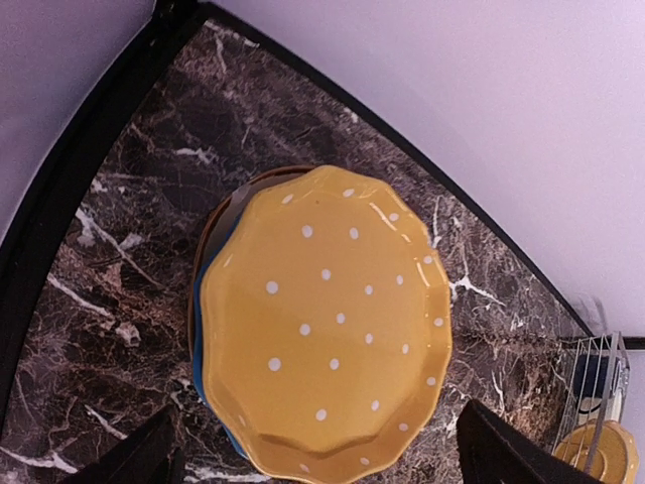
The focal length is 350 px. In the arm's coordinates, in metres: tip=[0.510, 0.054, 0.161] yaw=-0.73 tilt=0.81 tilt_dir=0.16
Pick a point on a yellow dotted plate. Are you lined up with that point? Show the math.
Yellow dotted plate: at (326, 292)
Going straight down, the gripper lands at: (230, 377)
Offset right in the picture ~ 0.061 m
Offset up in the picture ~ 0.044 m
Picture right, in the arm's axes = (cos(yaw), sin(yaw)) = (cos(-0.73), sin(-0.73)) = (0.745, -0.667)
Picture up, in the arm's axes = (-sin(yaw), cos(yaw)) = (0.667, 0.745)
Move = offset right * picture right + offset up * picture up = 0.061 * (0.745, -0.667) + 0.044 * (0.667, 0.745) = (0.075, -0.008) m
Target = tip + move = (0.510, 0.054) + (0.075, -0.008) = (0.585, 0.046) m
Length of the move = sqrt(0.075**2 + (-0.008)**2) = 0.075 m
Lined up (within 0.02 m)? 0.075 >= 0.02, so no
